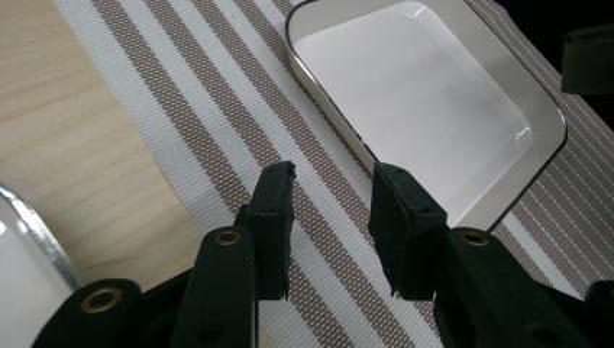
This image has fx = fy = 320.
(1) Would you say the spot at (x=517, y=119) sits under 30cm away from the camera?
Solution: yes
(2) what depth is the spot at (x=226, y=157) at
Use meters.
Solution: 0.144m, roughly.
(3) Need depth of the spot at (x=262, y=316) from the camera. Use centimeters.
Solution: It's about 12.4cm away.
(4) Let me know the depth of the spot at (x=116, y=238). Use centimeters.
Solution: About 11.9cm from the camera.
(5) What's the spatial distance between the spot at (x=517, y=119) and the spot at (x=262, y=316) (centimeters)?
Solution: ~21.3cm
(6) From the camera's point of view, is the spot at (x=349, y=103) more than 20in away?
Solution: no
